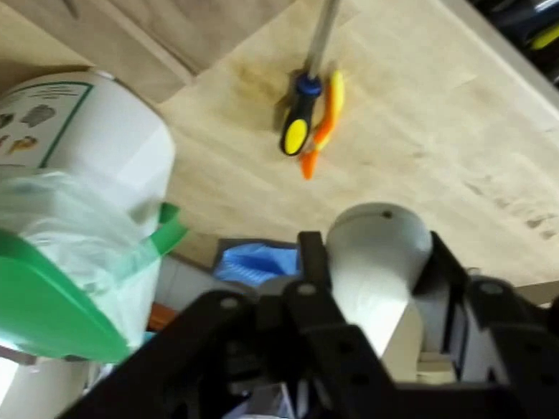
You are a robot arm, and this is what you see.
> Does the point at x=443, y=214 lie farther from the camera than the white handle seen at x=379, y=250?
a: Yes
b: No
a
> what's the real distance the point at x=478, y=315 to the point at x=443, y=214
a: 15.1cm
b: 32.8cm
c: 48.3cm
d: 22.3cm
c
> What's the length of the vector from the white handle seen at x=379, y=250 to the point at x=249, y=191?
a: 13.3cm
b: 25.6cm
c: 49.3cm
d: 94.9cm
c
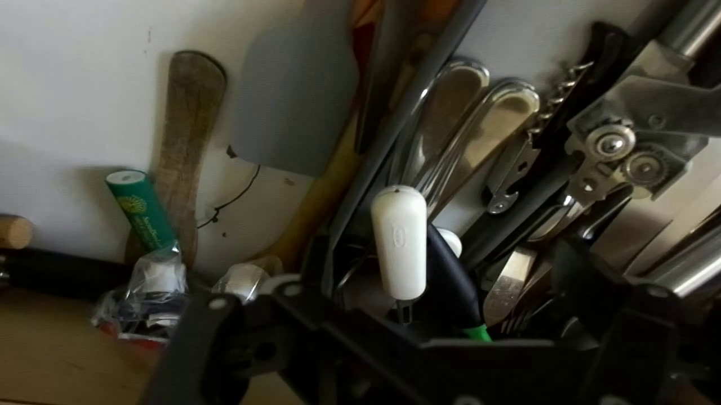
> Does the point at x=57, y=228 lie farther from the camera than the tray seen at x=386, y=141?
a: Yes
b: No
a
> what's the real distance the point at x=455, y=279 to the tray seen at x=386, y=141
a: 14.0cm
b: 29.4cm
a
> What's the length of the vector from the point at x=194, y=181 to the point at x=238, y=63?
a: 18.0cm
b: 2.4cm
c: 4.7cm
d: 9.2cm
d
